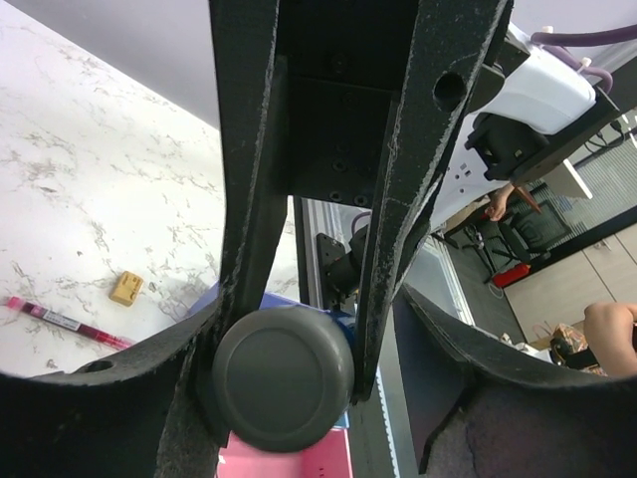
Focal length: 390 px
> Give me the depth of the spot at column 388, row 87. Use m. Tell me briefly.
The depth of the spot at column 388, row 87 is 0.117 m.
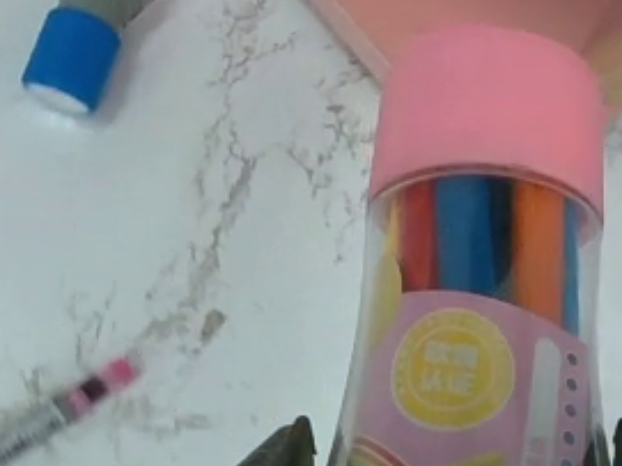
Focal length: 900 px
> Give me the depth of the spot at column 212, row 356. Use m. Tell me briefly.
The depth of the spot at column 212, row 356 is 0.371 m.
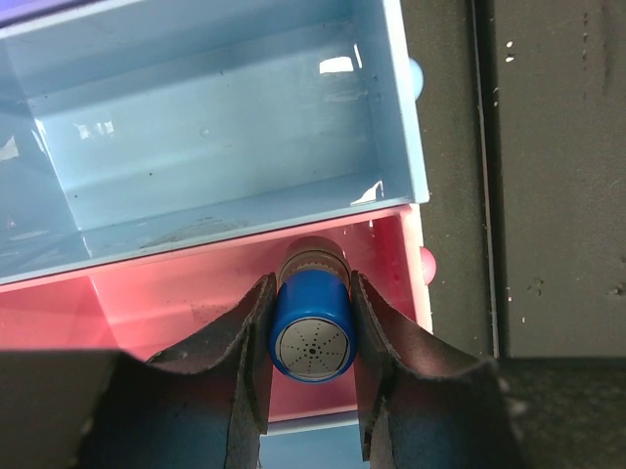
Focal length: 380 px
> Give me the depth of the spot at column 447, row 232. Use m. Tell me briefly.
The depth of the spot at column 447, row 232 is 0.192 m.
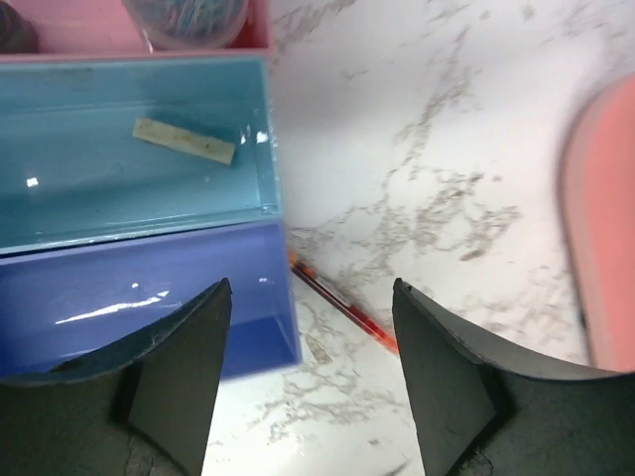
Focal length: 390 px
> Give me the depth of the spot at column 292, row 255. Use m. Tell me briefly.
The depth of the spot at column 292, row 255 is 0.258 m.
